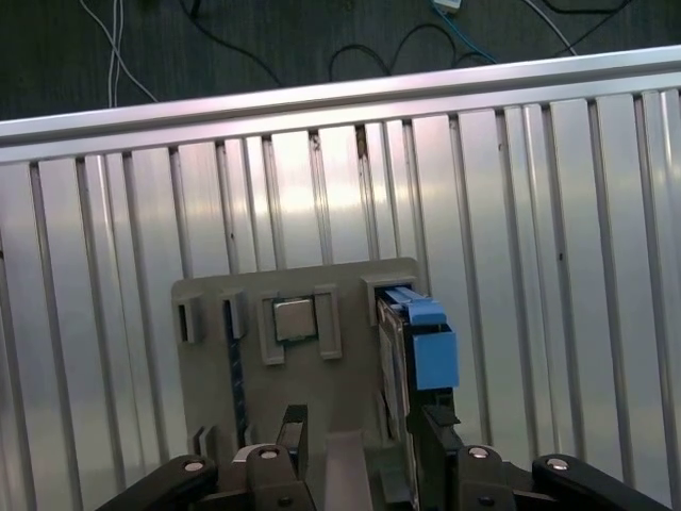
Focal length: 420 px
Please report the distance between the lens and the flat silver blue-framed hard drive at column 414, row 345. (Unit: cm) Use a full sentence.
From the lens, the flat silver blue-framed hard drive at column 414, row 345 is about 19.9 cm away.

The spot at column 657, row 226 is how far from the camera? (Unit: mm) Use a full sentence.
The z-distance from the camera to the spot at column 657, row 226 is 361 mm.

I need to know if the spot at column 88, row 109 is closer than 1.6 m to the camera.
Yes.

